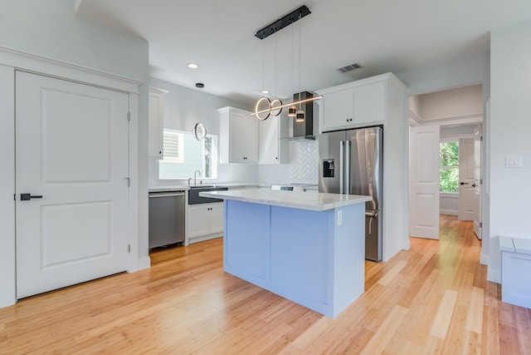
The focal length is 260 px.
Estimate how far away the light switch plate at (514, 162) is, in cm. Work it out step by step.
Edge pixels: (505, 161), (522, 161)
True size ≈ 17.8 cm
Size in the image = 522 − 505 = 17 px
Distance = focal length × true size ÷ size in the image = 260 × 17.8 ÷ 17 = 272.2 cm
